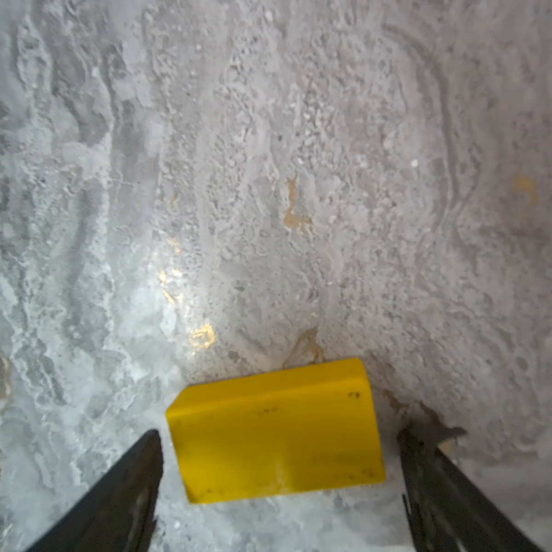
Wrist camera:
> Which direction and how far sideways to align the fingertips with the yellow block at pixel column 269, row 434 in centimetres?
About 0.5 centimetres to the left, I think.
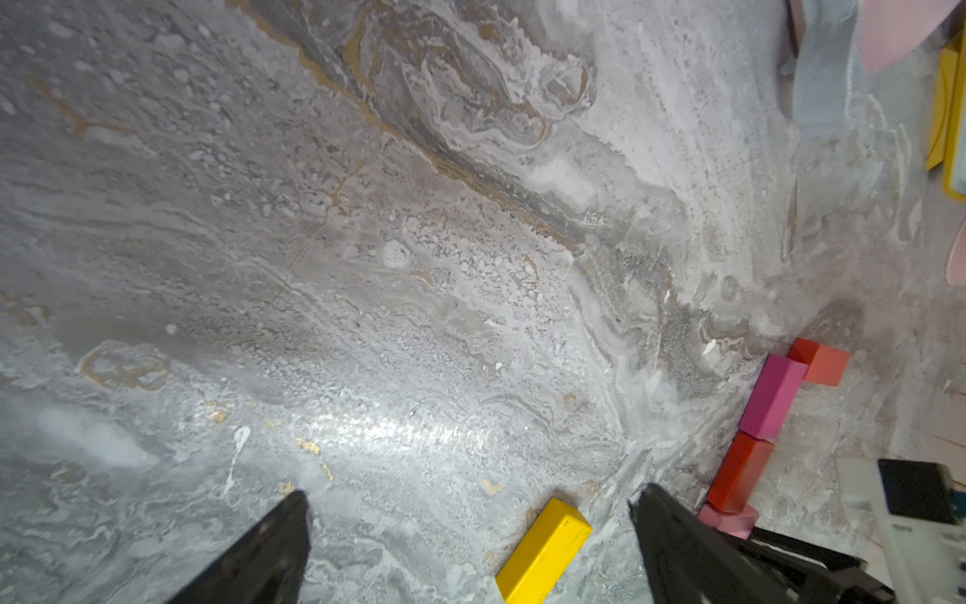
> Which direction and how far sideways to align the fingertips with the pink block at pixel column 783, row 374 in centimetres?
About 22.7 centimetres to the right, I think.
